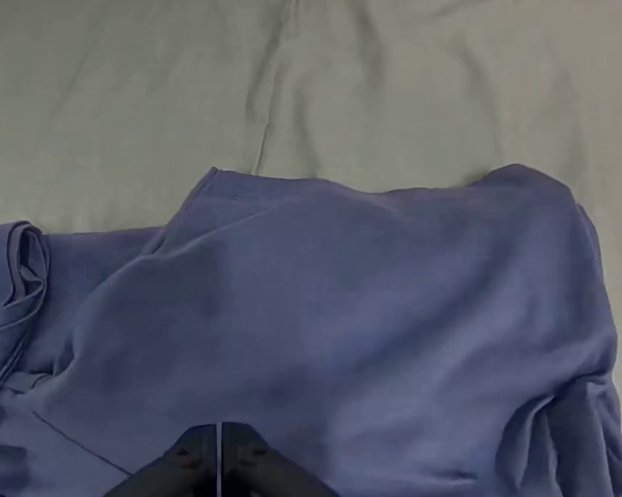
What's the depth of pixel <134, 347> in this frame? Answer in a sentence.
Judging by eye, pixel <134, 347> is 15.2 cm from the camera.
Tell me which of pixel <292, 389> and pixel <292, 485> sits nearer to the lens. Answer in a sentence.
Of pixel <292, 389> and pixel <292, 485>, the one in front from the camera's view is pixel <292, 485>.
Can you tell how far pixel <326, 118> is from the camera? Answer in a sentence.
Judging by eye, pixel <326, 118> is 23.2 cm from the camera.
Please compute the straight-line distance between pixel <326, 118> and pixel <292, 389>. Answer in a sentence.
distance from pixel <326, 118> to pixel <292, 389> is roughly 15.6 cm
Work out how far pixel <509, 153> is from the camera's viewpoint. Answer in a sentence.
The distance from the camera to pixel <509, 153> comes out to 22.4 cm.
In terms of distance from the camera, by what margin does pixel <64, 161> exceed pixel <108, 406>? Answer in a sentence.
Depth-wise, pixel <64, 161> exceeds pixel <108, 406> by 7.7 cm.
